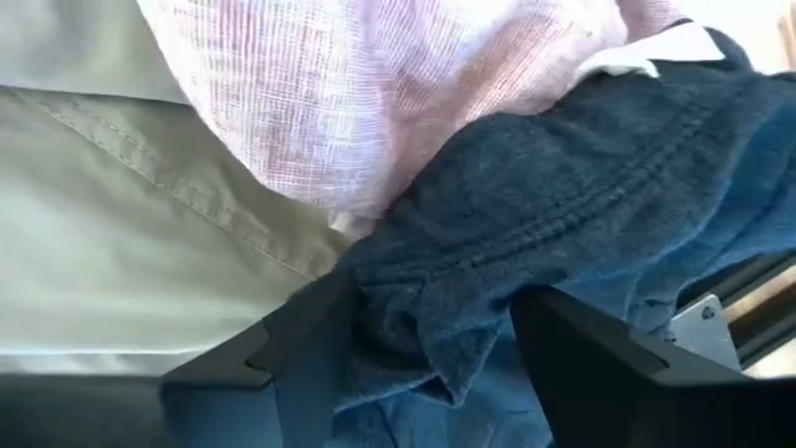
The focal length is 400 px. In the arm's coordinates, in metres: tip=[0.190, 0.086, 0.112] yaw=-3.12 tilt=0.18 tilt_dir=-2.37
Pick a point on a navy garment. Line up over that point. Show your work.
Navy garment: pixel (437, 299)
Where the gripper would land: (436, 294)
Error right in the picture ≈ -0.003 m
Error up in the picture ≈ 0.004 m
Picture right, in the arm's axes = (cos(yaw), sin(yaw)) = (cos(-3.12), sin(-3.12)) = (-1.000, -0.022)
Picture up, in the arm's axes = (-sin(yaw), cos(yaw)) = (0.022, -1.000)
Move = error right * picture right + error up * picture up = -0.003 * (-1.000, -0.022) + 0.004 * (0.022, -1.000) = (0.003, -0.004) m
Goal = tip + move = (0.190, 0.086) + (0.003, -0.004) = (0.193, 0.082) m
Distance to move = sqrt(0.003^2 + (-0.004)^2) = 0.005 m
Lined up to begin with (within 0.02 m)? 0.005 < 0.02, so yes
